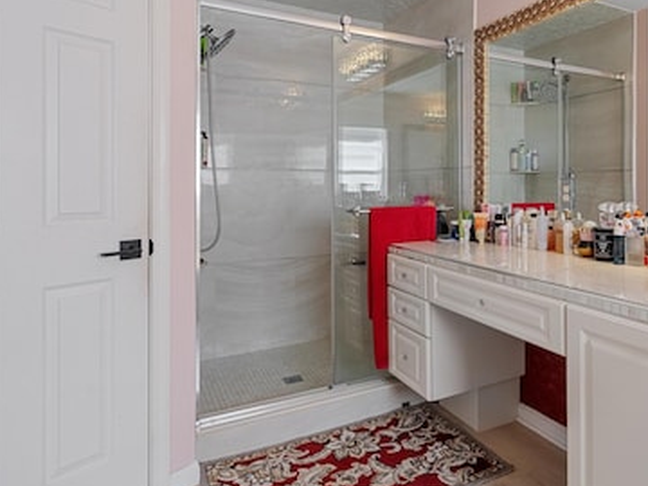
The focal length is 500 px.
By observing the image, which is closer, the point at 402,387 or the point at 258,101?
the point at 402,387

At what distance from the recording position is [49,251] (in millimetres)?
1743

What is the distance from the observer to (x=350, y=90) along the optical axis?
8.67 feet

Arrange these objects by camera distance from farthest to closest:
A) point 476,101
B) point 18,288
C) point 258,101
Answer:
point 258,101, point 476,101, point 18,288

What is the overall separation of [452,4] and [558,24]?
84 cm

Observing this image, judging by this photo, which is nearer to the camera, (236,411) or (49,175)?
(49,175)

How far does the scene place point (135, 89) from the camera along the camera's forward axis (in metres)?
1.85

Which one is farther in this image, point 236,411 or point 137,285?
point 236,411

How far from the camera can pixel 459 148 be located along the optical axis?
8.64 feet

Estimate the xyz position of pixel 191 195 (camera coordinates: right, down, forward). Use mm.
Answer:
(-481, -195, 2042)

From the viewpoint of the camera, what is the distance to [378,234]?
2403 millimetres

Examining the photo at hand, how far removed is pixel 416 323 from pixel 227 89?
190 cm

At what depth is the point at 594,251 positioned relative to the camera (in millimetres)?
1741

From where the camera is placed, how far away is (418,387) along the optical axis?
2150 mm

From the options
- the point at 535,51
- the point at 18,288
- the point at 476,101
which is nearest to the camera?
the point at 18,288

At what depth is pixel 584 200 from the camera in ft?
6.22

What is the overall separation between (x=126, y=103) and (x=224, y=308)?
1.71 m

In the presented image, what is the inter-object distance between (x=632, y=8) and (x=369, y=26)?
6.44 feet

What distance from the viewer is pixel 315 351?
10.1 feet

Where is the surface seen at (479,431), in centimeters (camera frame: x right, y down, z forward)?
(72, 85, 226)

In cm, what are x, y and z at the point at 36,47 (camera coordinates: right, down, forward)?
(-84, -60, 165)

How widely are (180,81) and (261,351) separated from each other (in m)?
1.88

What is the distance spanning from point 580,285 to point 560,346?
19 centimetres
